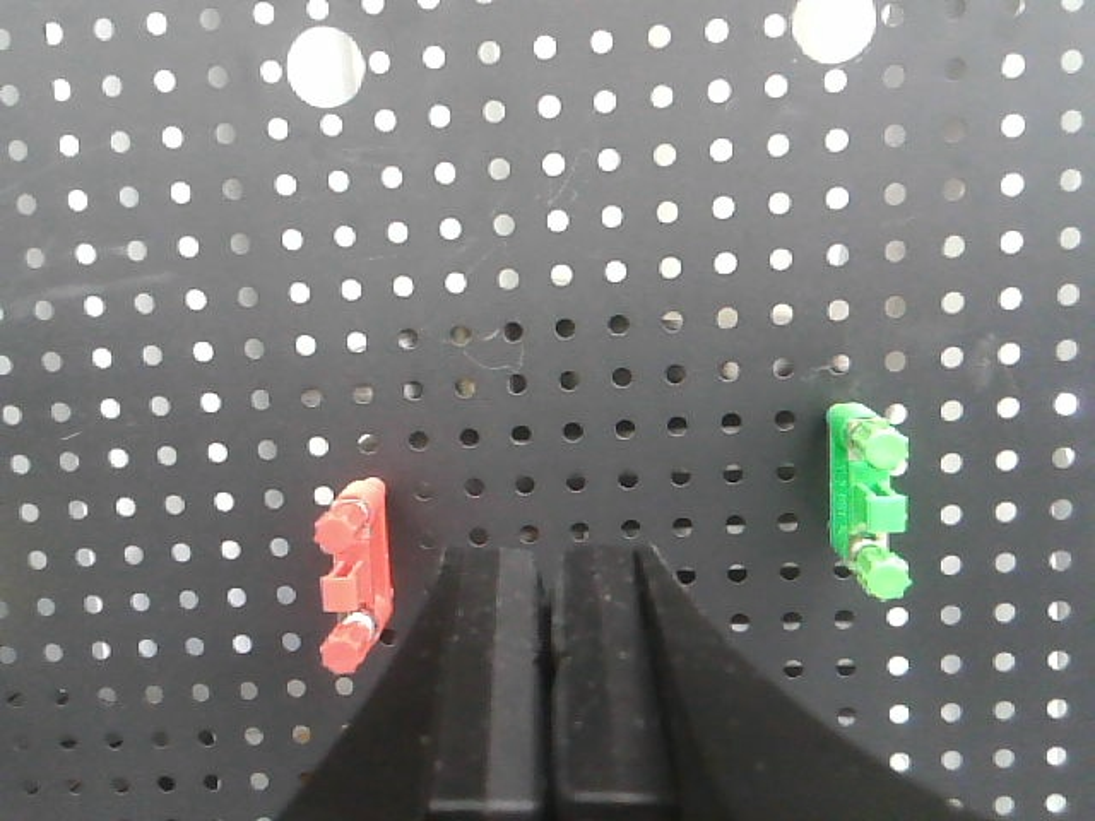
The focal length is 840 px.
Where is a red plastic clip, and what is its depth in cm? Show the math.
Location: (353, 578)
Edge pixels: (349, 482), (360, 665)
Apparent span = sqrt((360 - 349)**2 + (665 - 482)**2) = 183 px
Real span ~ 5.6 cm
Depth = focal length * real span / apparent span = 840 * 5.6 / 183 = 25.7 cm
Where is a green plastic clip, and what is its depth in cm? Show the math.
Location: (870, 502)
Edge pixels: (866, 407), (870, 593)
Apparent span = sqrt((870 - 866)**2 + (593 - 407)**2) = 186 px
Real span ~ 5.3 cm
Depth = focal length * real span / apparent span = 840 * 5.3 / 186 = 23.9 cm
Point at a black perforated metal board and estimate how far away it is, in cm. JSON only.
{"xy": [685, 344], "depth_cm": 25.7}
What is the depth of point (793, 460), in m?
0.260
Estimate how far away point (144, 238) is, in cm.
26.2
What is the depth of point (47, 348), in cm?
26.8
